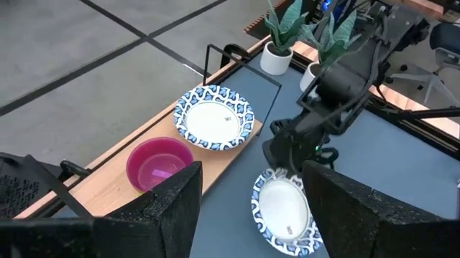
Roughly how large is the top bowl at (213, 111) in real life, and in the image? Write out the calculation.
True size ~ 18.3 cm
Edge pixels: (175, 107), (252, 128)
Size in pixels = sqrt((252 - 175)**2 + (128 - 107)**2) = 80 px
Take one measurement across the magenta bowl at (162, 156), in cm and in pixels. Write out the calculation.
True size ~ 11.4 cm
Edge pixels: (128, 177), (182, 143)
Size in pixels = sqrt((182 - 128)**2 + (177 - 143)**2) = 64 px
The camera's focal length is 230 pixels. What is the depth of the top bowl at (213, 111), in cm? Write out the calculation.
Depth = focal length * true size / size in pixels = 230 * 18.3 / 80 = 52.6 cm
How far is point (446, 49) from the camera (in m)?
2.020
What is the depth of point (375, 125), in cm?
75.6
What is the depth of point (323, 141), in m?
0.360
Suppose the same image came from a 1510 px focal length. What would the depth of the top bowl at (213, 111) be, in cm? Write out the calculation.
Depth = focal length * true size / size in pixels = 1510 * 18.3 / 80 = 345.4 cm
